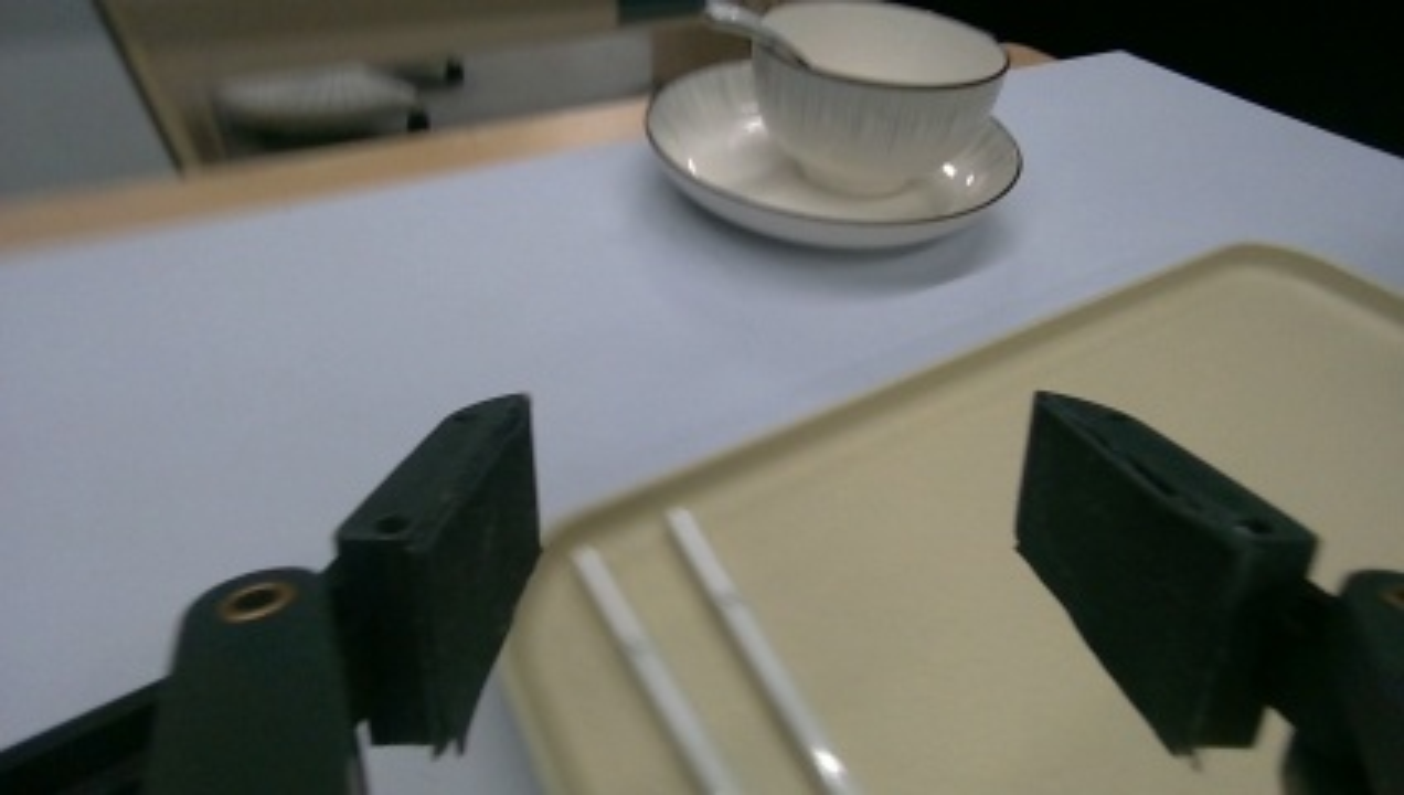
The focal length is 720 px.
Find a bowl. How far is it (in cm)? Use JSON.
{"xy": [875, 114], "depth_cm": 28.7}
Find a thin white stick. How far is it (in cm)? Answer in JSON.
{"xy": [806, 733], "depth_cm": 16.4}
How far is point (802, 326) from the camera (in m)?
0.281
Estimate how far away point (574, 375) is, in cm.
25.3
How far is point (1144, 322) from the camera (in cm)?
29.1
